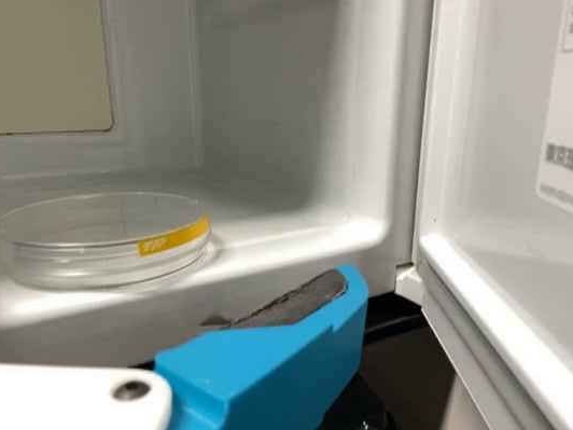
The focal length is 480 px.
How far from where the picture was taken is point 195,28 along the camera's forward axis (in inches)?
15.76

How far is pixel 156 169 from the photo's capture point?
0.413 meters

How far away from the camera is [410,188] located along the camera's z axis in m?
0.229

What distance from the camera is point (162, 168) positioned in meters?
0.416
